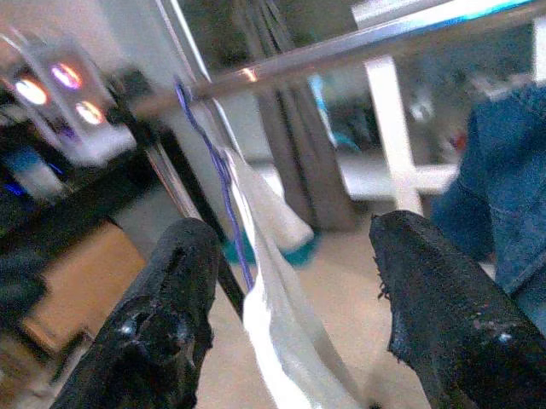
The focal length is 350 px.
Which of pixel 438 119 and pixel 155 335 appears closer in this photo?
pixel 155 335

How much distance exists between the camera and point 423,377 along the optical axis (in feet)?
0.229

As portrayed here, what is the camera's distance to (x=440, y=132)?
0.853m

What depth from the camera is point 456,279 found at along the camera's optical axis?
0.218ft

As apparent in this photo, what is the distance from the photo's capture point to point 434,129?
85.2 centimetres

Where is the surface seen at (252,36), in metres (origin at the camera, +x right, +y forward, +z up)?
(-0.068, 1.119, 0.534)

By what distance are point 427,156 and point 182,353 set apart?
925mm

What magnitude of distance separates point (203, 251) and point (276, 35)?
1.140 metres

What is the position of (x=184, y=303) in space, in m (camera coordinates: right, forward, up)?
(-0.017, 0.067, -0.020)

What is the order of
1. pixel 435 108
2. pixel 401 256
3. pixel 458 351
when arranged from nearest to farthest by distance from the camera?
pixel 458 351
pixel 401 256
pixel 435 108

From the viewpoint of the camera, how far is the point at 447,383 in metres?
0.062

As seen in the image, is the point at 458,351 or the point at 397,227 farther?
the point at 397,227

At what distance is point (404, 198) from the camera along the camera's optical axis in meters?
0.906

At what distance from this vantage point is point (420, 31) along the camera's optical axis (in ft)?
0.589

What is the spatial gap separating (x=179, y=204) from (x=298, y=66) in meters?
0.272

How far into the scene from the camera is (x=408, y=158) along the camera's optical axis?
85.4cm

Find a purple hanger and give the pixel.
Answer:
(210, 145)

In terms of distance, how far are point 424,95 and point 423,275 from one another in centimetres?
85.3
